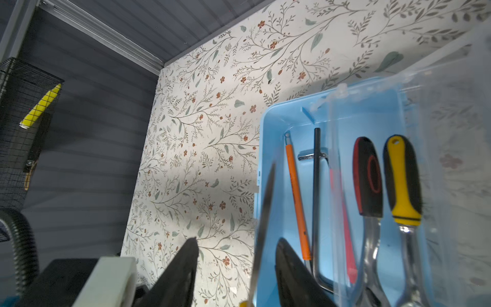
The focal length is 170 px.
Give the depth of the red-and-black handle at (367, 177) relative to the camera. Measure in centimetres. Maybe 14.5 cm.
